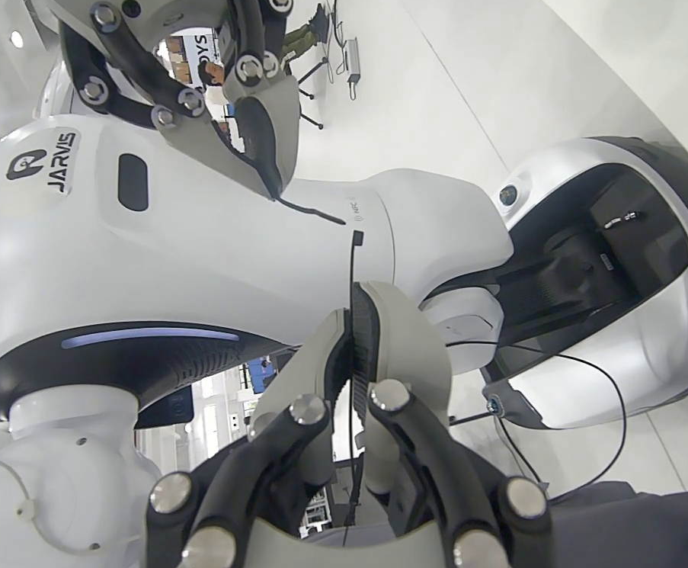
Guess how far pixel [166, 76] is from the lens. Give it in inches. 4.8
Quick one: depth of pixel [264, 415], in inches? 3.2
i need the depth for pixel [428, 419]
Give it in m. 0.078
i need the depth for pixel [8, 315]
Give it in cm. 24.2
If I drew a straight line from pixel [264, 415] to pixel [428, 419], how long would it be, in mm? 37
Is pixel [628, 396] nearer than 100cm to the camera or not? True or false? True
